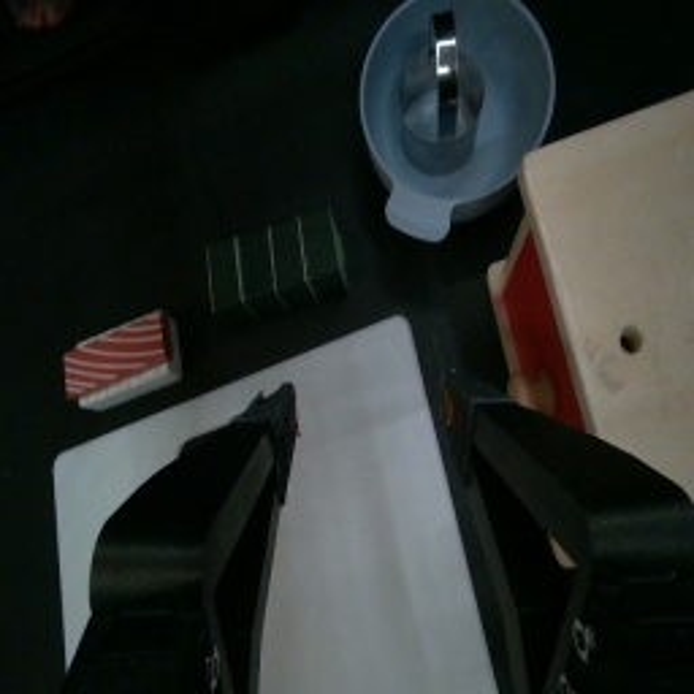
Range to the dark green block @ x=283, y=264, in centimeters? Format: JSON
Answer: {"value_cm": 26.2}
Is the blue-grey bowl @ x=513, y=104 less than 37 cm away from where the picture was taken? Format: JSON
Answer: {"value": true}
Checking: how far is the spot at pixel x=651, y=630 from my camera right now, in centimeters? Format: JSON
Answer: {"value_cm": 6.6}
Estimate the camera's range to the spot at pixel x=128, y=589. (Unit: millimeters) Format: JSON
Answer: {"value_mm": 70}
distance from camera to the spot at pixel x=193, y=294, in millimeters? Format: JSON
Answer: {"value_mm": 325}
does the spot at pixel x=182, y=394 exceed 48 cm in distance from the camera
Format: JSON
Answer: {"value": false}
